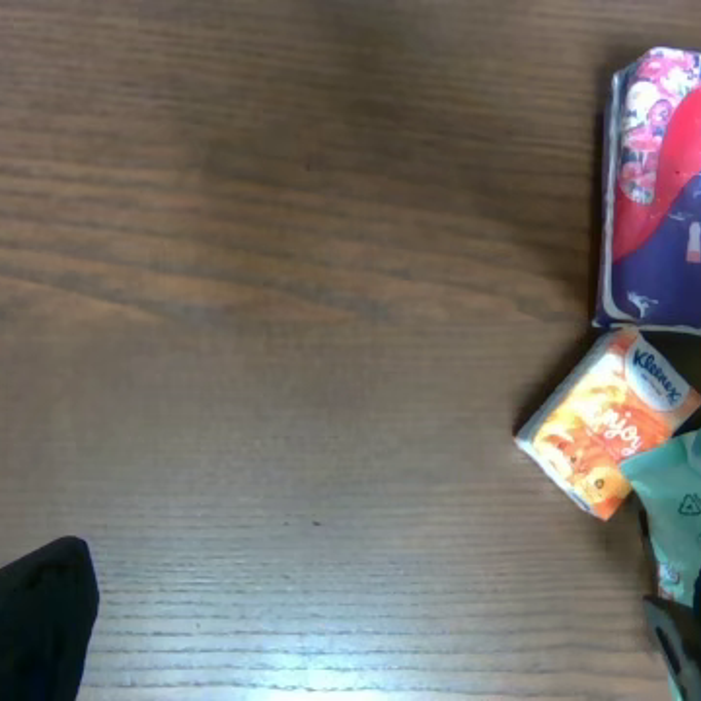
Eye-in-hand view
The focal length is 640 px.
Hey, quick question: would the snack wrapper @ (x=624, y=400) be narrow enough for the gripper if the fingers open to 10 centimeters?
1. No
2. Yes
2
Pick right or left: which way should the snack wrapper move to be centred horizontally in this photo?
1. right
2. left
2
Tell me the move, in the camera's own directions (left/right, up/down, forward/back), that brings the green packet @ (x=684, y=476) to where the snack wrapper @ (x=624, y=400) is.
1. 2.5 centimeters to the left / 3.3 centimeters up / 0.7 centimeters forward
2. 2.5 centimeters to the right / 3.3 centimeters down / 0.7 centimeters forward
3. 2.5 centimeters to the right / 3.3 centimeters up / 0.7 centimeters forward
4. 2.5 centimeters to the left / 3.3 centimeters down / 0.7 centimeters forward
1
